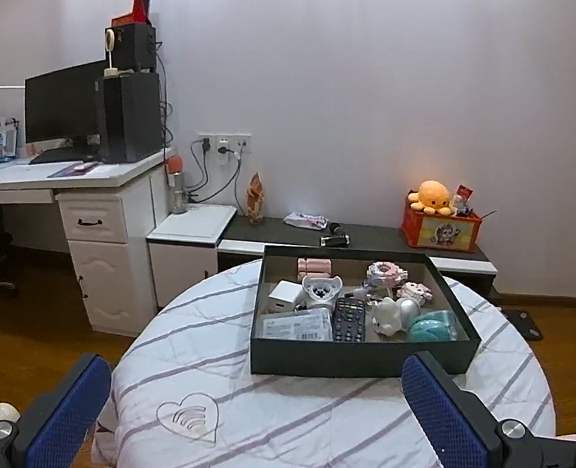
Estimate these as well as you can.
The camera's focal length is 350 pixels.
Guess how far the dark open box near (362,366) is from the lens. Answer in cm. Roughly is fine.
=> Approximately 38 cm
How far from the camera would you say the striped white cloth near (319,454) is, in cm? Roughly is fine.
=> Approximately 29 cm
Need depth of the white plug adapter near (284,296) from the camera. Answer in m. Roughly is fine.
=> Approximately 0.50 m
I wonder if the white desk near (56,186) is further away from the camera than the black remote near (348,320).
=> Yes
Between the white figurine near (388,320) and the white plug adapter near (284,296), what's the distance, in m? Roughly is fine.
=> Approximately 0.15 m
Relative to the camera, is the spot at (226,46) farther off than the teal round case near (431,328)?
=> Yes
